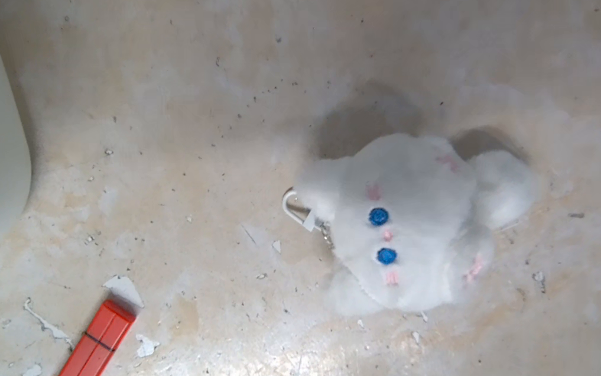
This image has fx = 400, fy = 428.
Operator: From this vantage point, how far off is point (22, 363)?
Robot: Somewhere near 18.7 cm.
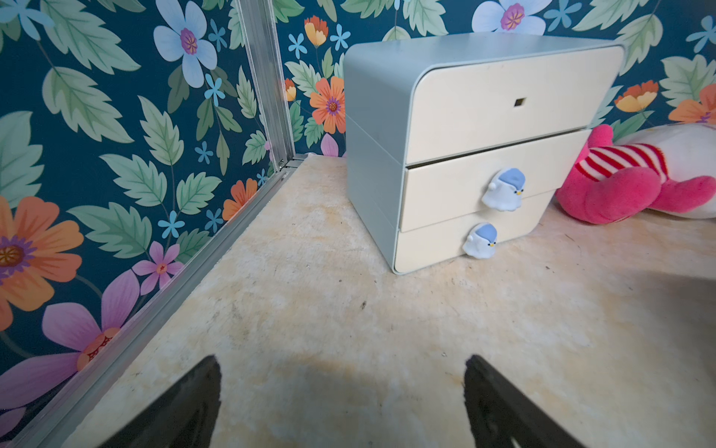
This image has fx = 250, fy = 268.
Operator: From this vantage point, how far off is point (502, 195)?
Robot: Somewhere near 19.8 cm.
